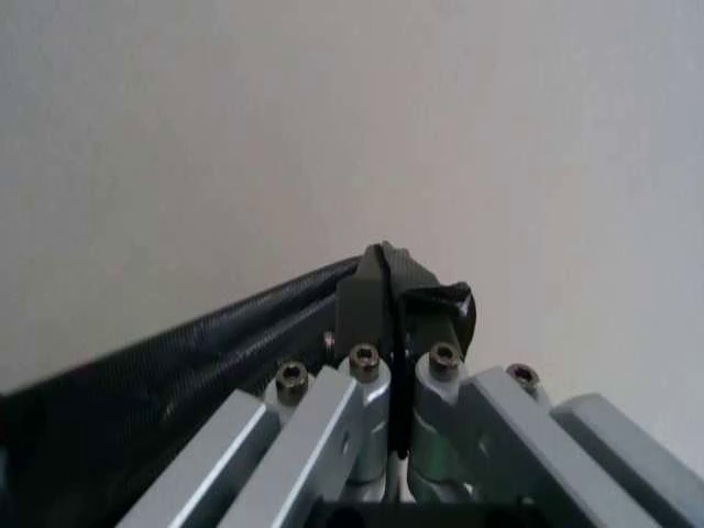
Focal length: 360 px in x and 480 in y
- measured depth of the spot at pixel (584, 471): 6.1 cm
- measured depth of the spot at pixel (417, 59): 39.3 cm
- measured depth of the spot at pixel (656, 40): 49.9 cm
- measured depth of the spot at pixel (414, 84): 39.9 cm
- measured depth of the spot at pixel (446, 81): 41.4 cm
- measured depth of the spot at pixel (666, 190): 60.0 cm
